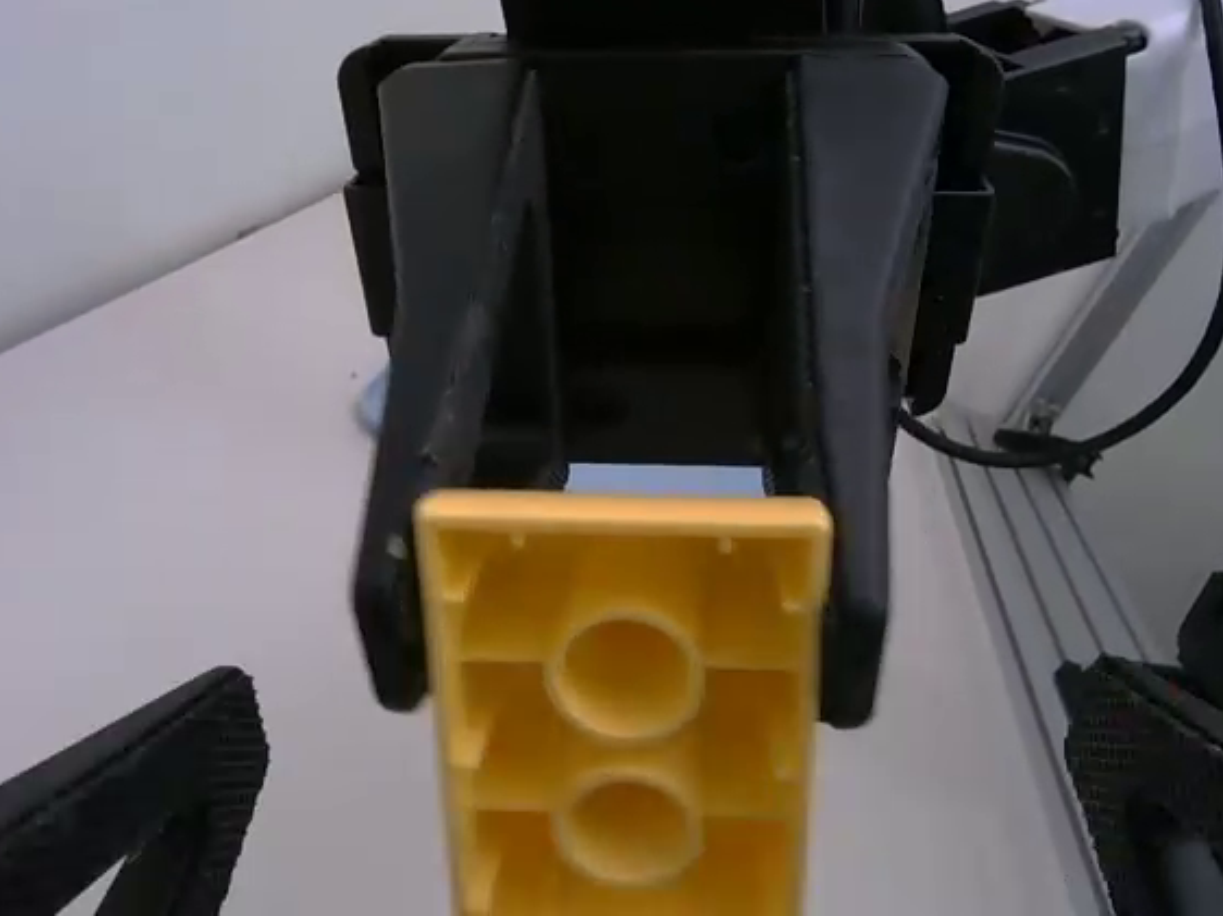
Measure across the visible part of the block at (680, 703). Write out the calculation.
Physical size ≈ 2.9 cm
Opposite edges: (434, 703), (817, 703)
Apparent size = 817 - 434 = 383 px
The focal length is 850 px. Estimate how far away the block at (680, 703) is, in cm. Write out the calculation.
Depth = focal length * physical size / apparent size = 850 * 2.9 / 383 = 6.4 cm
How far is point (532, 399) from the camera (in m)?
0.117
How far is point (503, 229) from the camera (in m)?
0.094
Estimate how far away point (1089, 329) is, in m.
0.877
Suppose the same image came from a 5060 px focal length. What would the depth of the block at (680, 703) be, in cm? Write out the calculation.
Depth = focal length * physical size / apparent size = 5060 * 2.9 / 383 = 38.3 cm
